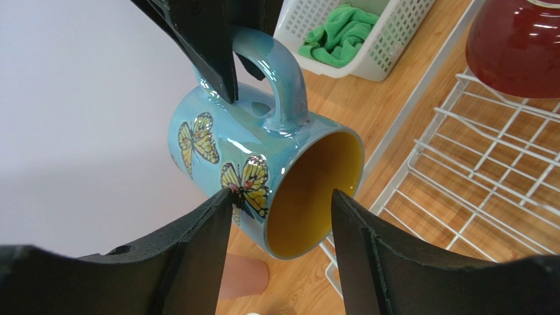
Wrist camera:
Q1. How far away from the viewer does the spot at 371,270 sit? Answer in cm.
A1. 7.9 cm

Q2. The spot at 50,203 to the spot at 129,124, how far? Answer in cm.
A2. 21.4 cm

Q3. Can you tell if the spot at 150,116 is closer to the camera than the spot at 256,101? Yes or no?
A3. no

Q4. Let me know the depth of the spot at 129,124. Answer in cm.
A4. 54.0 cm

